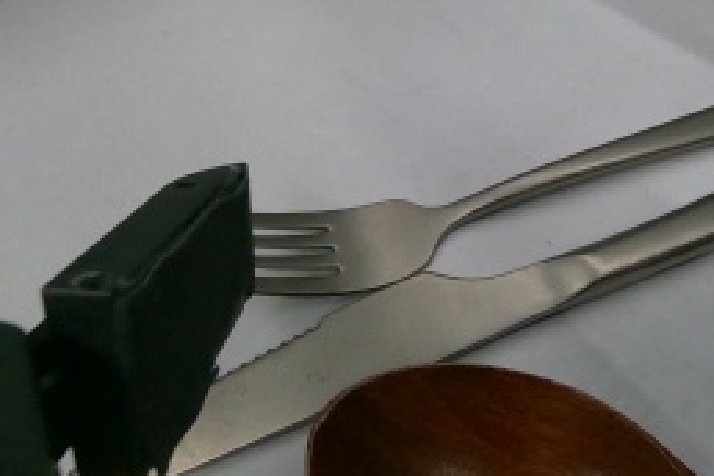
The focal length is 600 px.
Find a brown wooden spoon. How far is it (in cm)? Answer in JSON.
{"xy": [441, 422], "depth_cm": 10.9}
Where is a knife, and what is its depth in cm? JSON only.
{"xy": [433, 316], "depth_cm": 13.0}
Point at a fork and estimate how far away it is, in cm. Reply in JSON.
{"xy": [330, 253], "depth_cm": 14.2}
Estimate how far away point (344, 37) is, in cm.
19.7
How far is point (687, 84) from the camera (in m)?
0.171
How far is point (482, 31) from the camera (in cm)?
19.3
